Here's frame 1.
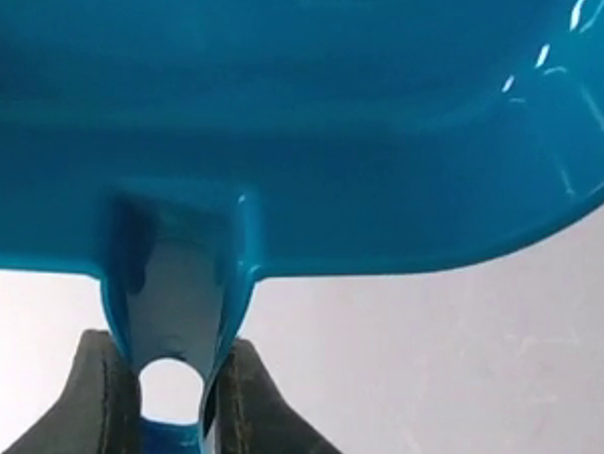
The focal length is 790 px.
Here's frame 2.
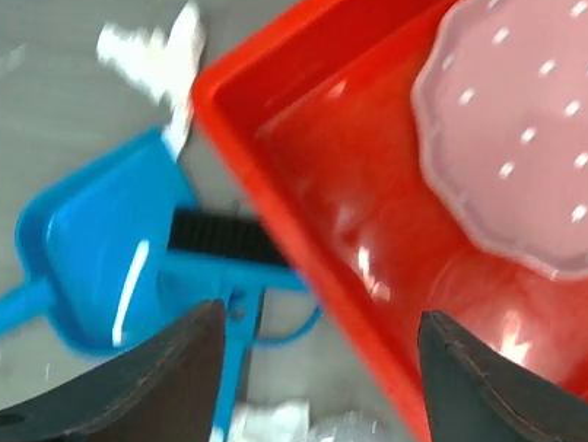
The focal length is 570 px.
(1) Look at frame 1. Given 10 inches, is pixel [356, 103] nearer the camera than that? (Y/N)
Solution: Y.
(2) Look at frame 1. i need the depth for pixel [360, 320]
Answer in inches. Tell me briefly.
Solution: Close to 20.2 inches.
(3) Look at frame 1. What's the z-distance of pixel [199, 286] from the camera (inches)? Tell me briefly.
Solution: About 4.7 inches from the camera.
